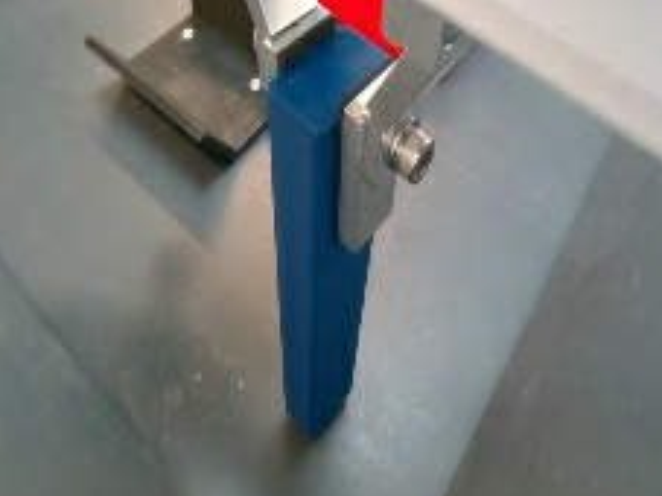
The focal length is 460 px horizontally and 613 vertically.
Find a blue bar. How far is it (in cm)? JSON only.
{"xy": [322, 284], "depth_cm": 16.3}
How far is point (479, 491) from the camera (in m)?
0.210
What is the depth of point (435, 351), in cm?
26.6
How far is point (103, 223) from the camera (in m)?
0.298
